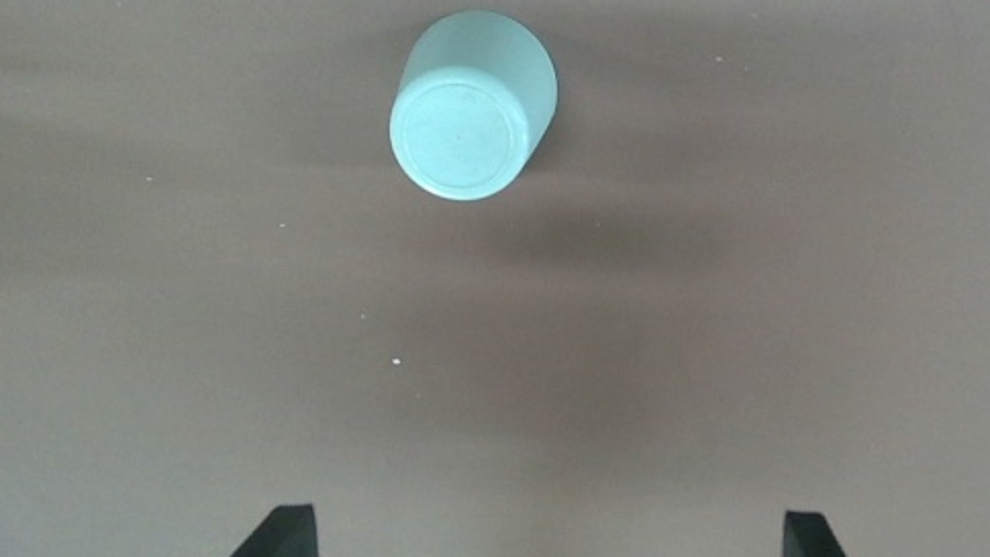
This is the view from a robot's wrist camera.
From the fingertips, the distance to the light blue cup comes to 19.2 cm.
